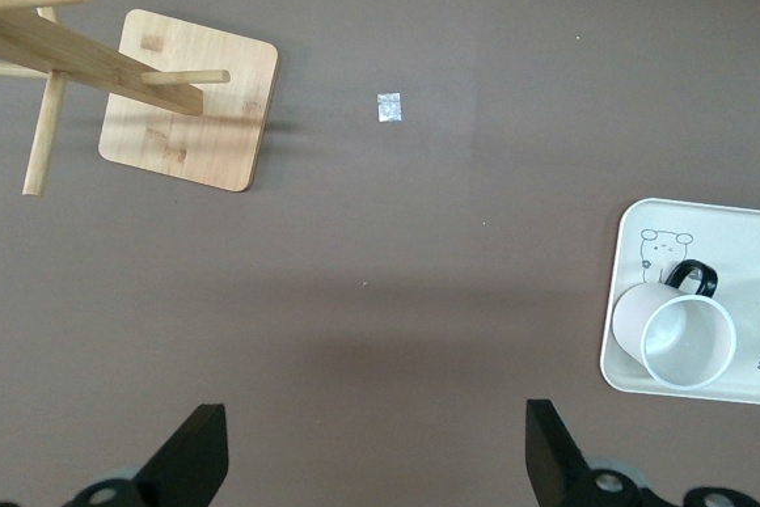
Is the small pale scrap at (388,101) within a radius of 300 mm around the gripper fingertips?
Nope.
